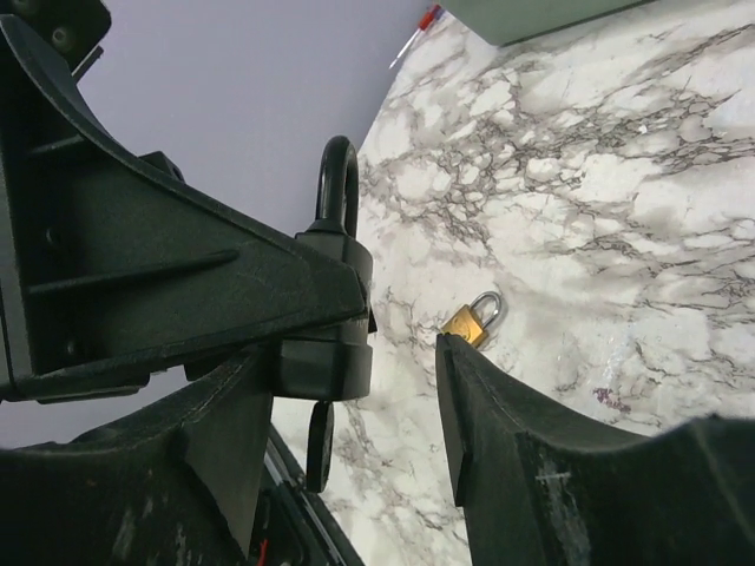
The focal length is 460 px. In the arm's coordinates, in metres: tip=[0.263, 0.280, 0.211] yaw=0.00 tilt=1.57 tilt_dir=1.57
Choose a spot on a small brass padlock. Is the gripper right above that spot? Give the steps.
Small brass padlock: pixel (465, 323)
Where the gripper would land: (363, 346)
Gap right in the picture ≈ -0.087 m, ignoring height (the point only appears right of the landing spot because of the viewpoint)
Gap up in the picture ≈ 0.140 m
Picture right, in the arm's axes = (cos(yaw), sin(yaw)) = (cos(0.00), sin(0.00)) = (1.000, 0.000)
Picture up, in the arm's axes = (-sin(yaw), cos(yaw)) = (0.000, 1.000)
Move = gap right * picture right + gap up * picture up = -0.087 * (1.000, 0.000) + 0.140 * (0.000, 1.000) = (-0.087, 0.140) m
New position = tip + move = (0.263, 0.280) + (-0.087, 0.140) = (0.176, 0.420) m
Distance to move = sqrt((-0.087)^2 + 0.140^2) = 0.165 m
Lined up (within 0.02 m)? 0.165 >= 0.02, so no
